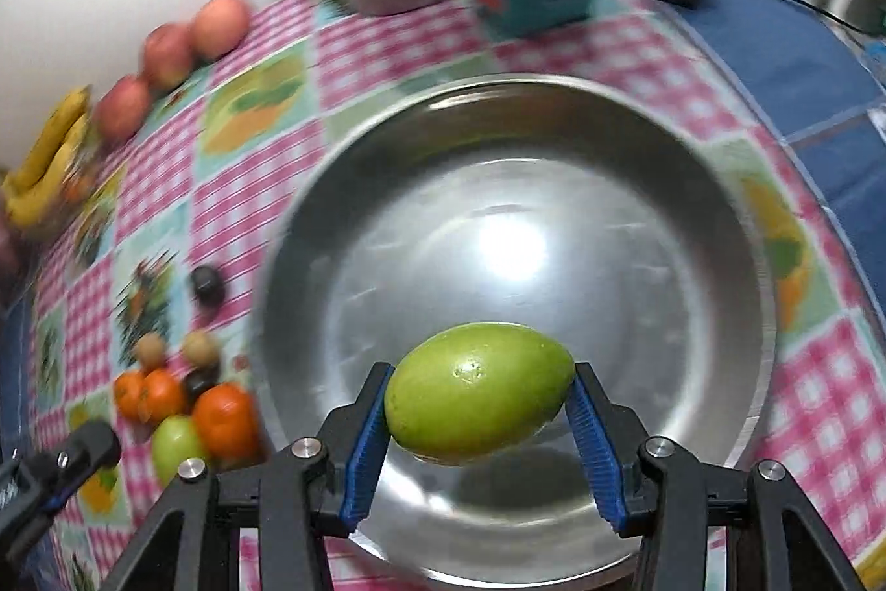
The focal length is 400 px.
### What's the distance from my viewpoint to the smooth green oval fruit seen at (478, 387)? (Unit: cm) Format: JSON
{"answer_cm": 9.3}

### Exceeds 7 cm in width: the smooth green oval fruit seen at (478, 387)? Format: JSON
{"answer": false}

### Work out how far the round steel tray is from the camera's viewpoint. (Unit: cm) Format: JSON
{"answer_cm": 19.6}

